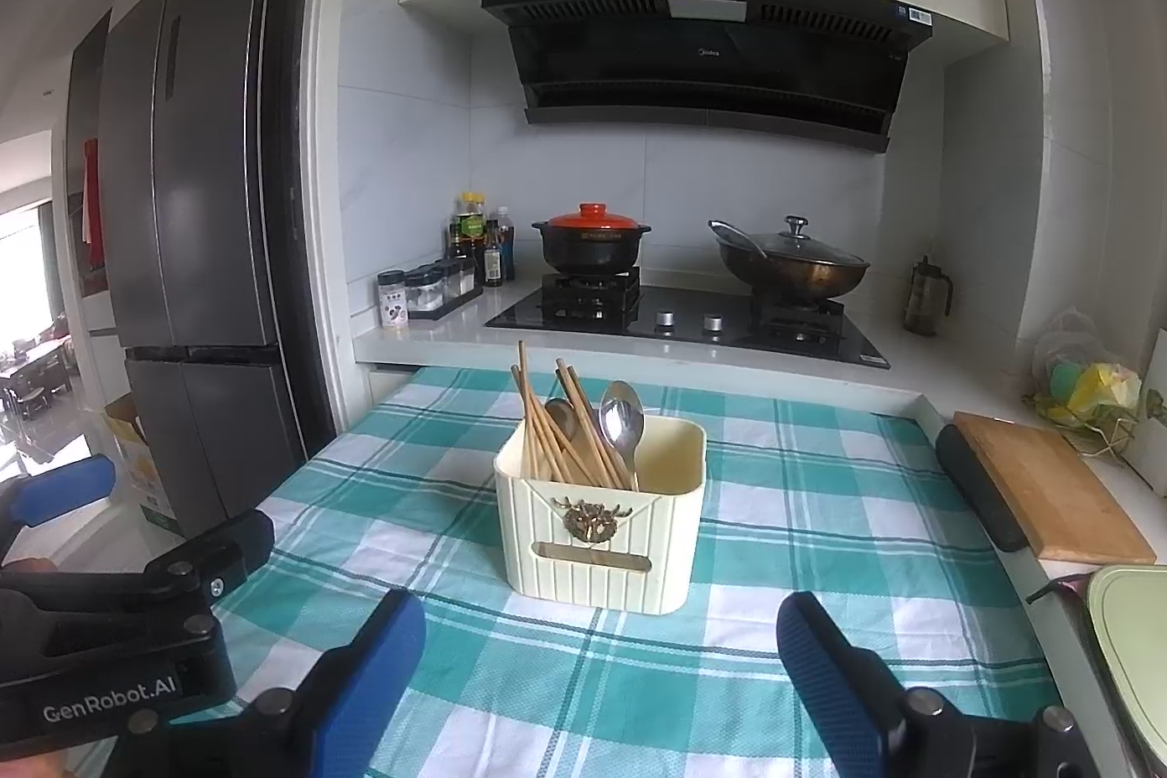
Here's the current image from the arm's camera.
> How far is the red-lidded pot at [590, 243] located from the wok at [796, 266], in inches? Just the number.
15.9
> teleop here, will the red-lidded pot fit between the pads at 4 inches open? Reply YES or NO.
NO.
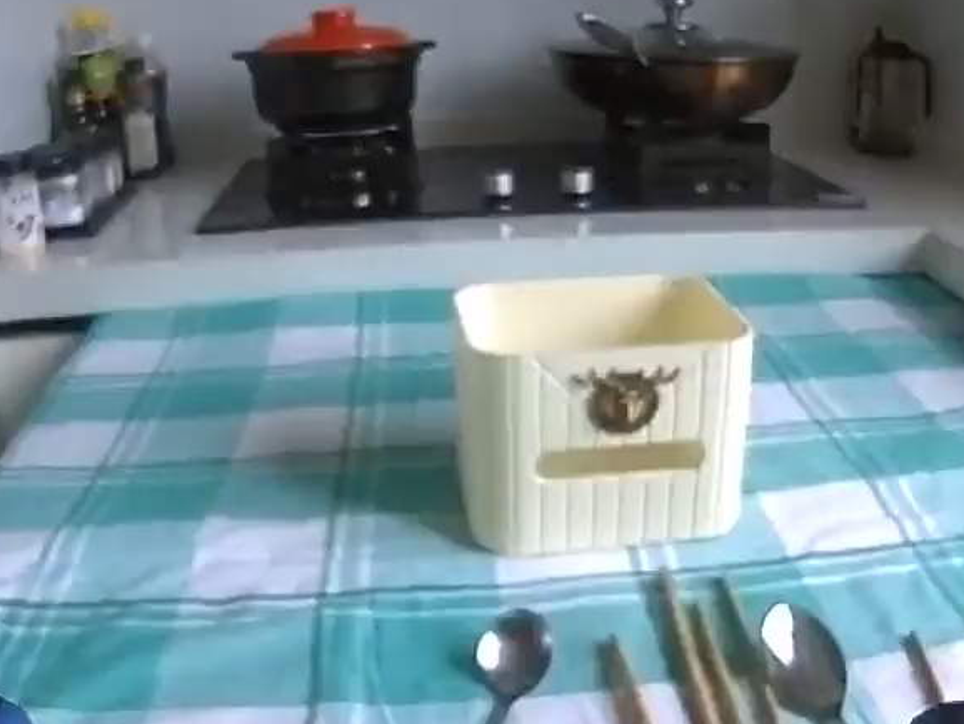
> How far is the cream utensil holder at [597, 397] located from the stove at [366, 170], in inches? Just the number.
29.5
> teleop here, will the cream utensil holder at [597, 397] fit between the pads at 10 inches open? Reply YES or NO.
YES.
